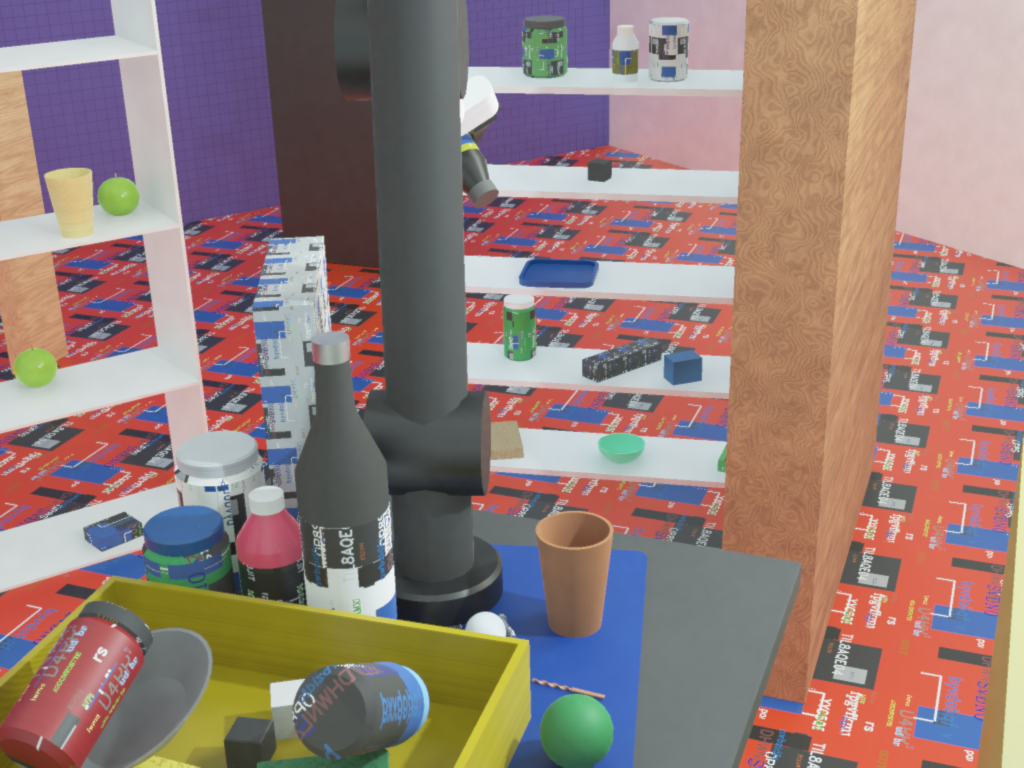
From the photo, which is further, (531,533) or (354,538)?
(531,533)

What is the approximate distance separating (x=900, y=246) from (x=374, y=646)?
3458 mm

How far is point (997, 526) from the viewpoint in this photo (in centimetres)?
259.7

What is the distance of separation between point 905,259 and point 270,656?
10.955ft

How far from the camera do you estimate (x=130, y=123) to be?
2.524 metres

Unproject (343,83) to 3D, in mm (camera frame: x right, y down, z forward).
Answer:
(-145, -258, 1153)

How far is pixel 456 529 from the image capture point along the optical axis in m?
1.214

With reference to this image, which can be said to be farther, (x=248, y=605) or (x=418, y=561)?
(x=418, y=561)

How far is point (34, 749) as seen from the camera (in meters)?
0.936

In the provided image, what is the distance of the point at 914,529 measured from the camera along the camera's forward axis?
259.4cm

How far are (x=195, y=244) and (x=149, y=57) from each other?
2.124 m

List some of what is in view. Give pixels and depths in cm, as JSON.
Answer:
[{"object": "ball", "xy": [576, 731], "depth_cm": 100.7}, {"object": "cup", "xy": [574, 570], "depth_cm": 116.4}]

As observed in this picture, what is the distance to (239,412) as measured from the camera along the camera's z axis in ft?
10.417

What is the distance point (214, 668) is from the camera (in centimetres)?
116.5

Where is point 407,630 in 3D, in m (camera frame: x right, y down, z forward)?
(-0.085, 0.201, 1.091)

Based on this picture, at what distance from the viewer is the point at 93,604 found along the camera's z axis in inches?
39.79

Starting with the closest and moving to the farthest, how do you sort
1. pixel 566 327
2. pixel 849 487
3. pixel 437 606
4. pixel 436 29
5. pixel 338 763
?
pixel 338 763 < pixel 436 29 < pixel 437 606 < pixel 849 487 < pixel 566 327

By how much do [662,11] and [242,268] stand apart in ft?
6.520
